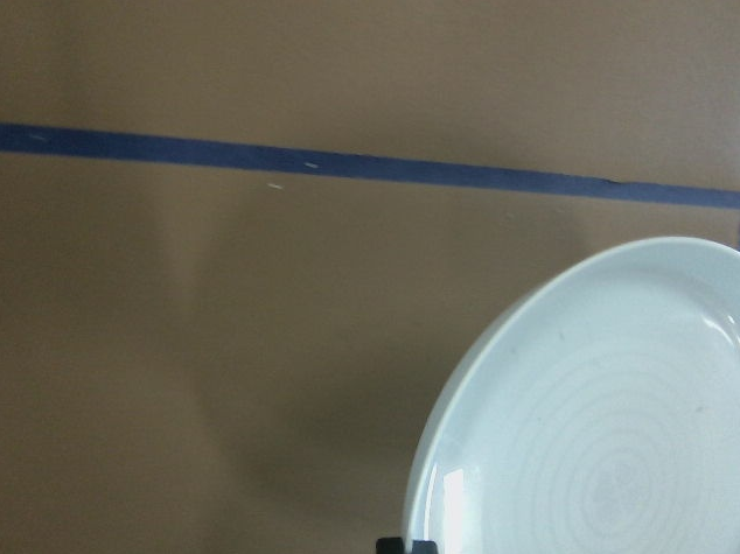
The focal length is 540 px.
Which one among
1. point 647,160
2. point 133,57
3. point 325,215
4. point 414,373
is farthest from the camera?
point 647,160

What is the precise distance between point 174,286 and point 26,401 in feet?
0.217

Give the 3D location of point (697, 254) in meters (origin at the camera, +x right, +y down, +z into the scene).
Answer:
(0.120, -0.008, 0.198)

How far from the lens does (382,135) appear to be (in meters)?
0.230

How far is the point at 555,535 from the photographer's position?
0.644ft

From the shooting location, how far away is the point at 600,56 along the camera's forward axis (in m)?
0.263

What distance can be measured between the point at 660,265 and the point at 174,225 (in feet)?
0.590

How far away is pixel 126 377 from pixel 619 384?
0.608 feet

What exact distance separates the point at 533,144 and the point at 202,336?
172 mm

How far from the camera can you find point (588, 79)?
0.861 ft

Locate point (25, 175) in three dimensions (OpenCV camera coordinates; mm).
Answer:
(-120, -35, 188)

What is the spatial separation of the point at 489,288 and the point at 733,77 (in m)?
0.185

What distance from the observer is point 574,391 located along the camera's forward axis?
0.639 ft

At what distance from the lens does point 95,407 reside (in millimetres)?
204

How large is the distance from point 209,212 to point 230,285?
0.096 feet

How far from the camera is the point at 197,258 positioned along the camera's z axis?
0.210m

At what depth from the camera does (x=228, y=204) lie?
212 millimetres

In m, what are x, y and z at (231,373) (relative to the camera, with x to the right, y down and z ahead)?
(-0.056, 0.039, 0.220)

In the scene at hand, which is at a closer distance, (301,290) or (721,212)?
(301,290)

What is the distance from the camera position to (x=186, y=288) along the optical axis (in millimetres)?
210

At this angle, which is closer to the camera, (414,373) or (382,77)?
(382,77)

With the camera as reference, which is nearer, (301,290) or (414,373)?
(301,290)

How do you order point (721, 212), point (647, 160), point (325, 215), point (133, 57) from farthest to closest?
point (721, 212) > point (647, 160) > point (325, 215) > point (133, 57)
